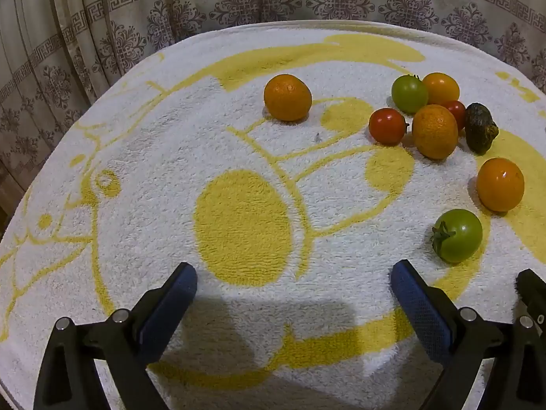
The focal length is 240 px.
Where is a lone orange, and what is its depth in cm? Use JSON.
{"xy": [287, 97], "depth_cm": 16.4}
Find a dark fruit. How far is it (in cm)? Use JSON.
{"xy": [481, 128], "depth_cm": 13.9}
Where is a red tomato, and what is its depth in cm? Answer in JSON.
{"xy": [388, 126], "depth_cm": 15.2}
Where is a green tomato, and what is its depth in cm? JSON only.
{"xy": [409, 94], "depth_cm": 17.4}
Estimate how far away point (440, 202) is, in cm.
13.1
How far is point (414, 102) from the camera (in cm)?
17.6
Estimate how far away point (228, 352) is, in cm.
8.8
